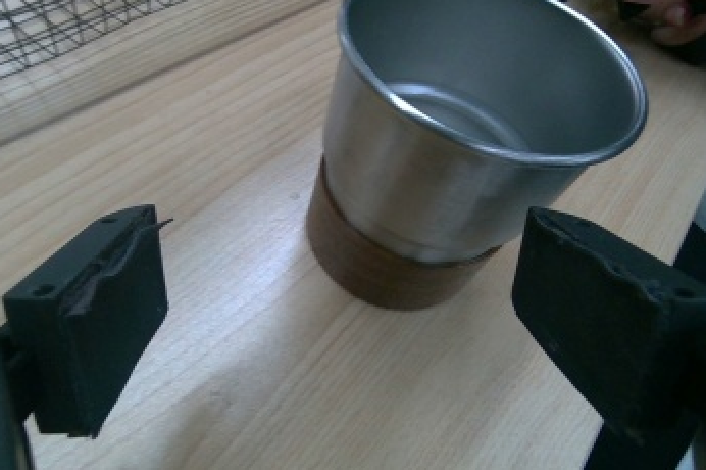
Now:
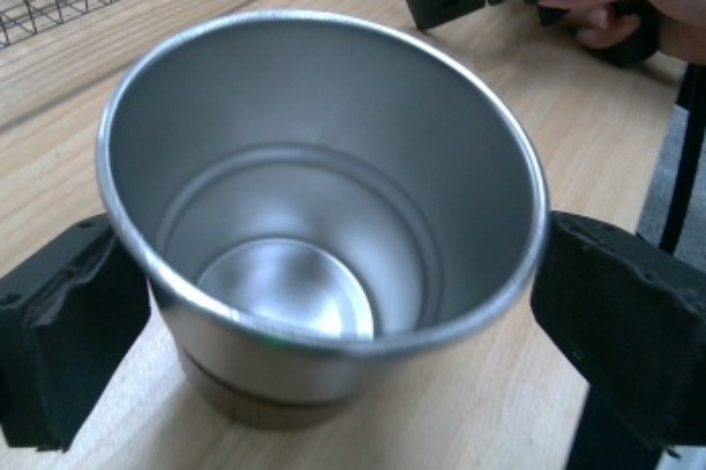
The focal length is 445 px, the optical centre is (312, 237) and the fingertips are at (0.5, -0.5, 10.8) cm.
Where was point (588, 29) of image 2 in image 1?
[664, 27]
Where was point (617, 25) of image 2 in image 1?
[693, 23]
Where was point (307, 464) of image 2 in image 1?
[413, 335]
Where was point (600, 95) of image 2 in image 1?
[672, 86]
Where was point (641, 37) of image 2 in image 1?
out of view
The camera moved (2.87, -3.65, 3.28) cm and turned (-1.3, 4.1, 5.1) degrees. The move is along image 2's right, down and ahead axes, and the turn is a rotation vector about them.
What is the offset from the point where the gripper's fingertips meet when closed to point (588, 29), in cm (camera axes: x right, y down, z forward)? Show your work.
Same point in image 1: (664, 27)
Lens distortion: small
Corrected for the turn = (664, 27) rotated by (1.3, -4.1, -5.1) degrees = (599, -3)
Disparity in y = -3 - 29 = -32 px
Pixels from centre = -3 - 237 = -240 px
Depth = (focal length × move down - pixels from centre × move ahead) / disparity = (445 × (-3.65) - (-240) × 3.28) / (-32) = (-1624.25 - (-787.2)) / (-32) = -837.05 / (-32) = 26.2 cm
Right of the camera ≈ 16.5 cm
Down from the camera ≈ -12.4 cm
Offset = (right, down, depth) - fingertips = (16.5, -12.4, 26.2) - (0.5, -0.5, 10.8) = (16.0, -11.9, 15.4) cm
Between the fingers? no
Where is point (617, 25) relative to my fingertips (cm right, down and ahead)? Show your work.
Same point in image 1: (693, 23)
Lens distortion: small
Corrected for the turn = (693, 23) rotated by (1.3, -4.1, -5.1) degrees = (625, -8)
Disparity in y = -8 - 25 = -33 px
Pixels from centre = -8 - 237 = -245 px
Depth = (focal length × move down - pixels from centre × move ahead) / disparity = (445 × (-3.65) - (-245) × 3.28) / (-33) = (-1624.25 - (-803.6)) / (-33) = -820.65 / (-33) = 24.9 cm
Right of the camera ≈ 17.2 cm
Down from the camera ≈ -12.0 cm
Offset = (right, down, depth) - fingertips = (17.2, -12.0, 24.9) - (0.5, -0.5, 10.8) = (16.7, -11.5, 14.1) cm
Between the fingers? no
